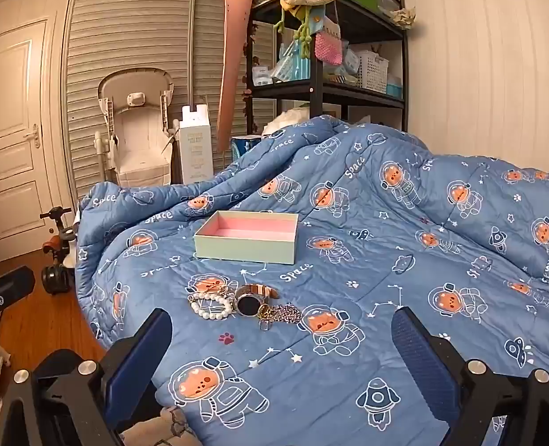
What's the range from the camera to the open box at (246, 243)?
Approx. 51.2 cm.
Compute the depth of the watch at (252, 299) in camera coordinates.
Approx. 38.7 cm.
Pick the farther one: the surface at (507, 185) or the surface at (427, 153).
The surface at (427, 153).
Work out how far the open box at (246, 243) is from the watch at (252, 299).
Approx. 14.7 cm.
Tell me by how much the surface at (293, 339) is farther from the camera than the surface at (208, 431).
Approx. 13.1 cm.
